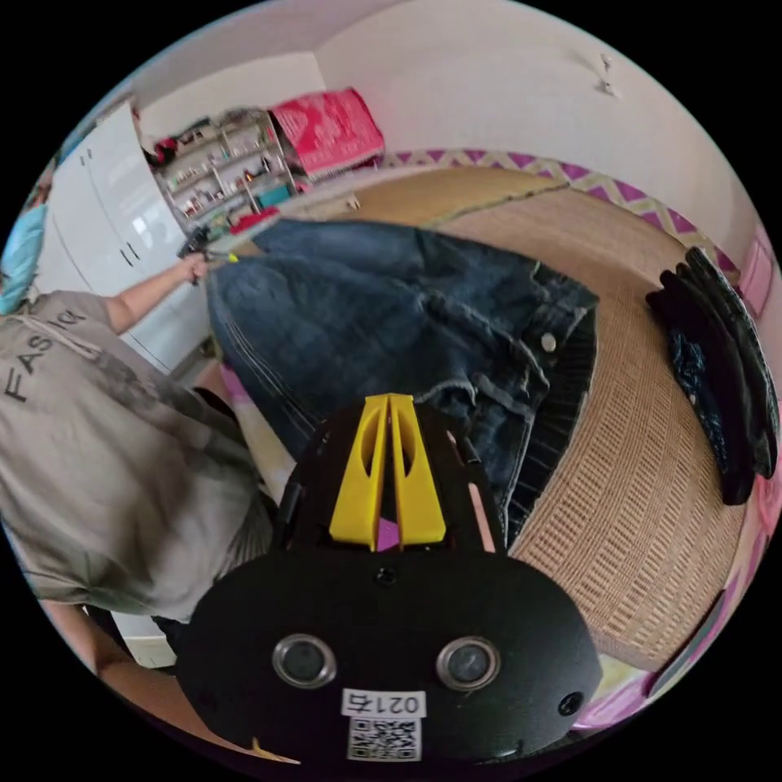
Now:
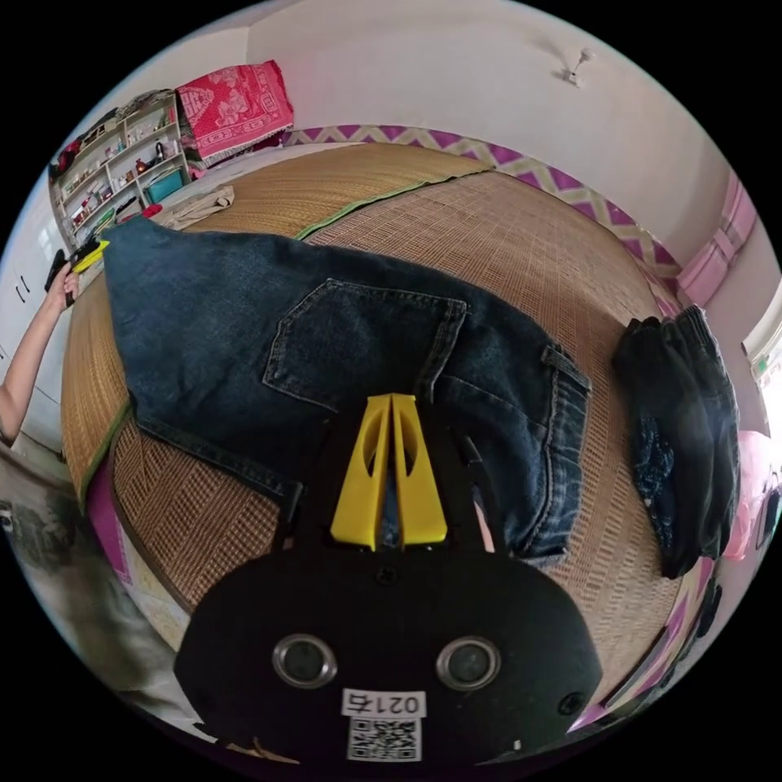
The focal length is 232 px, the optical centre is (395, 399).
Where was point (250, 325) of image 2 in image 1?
[384, 259]
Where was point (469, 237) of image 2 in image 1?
[538, 230]
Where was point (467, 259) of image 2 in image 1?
[533, 241]
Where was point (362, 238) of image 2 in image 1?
[457, 228]
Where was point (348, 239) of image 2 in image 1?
[448, 228]
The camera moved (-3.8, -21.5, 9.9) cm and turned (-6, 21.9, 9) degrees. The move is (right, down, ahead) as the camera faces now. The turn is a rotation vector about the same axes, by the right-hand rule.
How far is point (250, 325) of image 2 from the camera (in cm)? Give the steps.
Same point in image 1: (384, 259)
Lens distortion: too large to triangulate
Depth by eye ≈ 24.7 cm
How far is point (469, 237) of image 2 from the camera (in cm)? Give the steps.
Same point in image 1: (538, 230)
Lens distortion: too large to triangulate
Depth by eye ≈ 42.9 cm
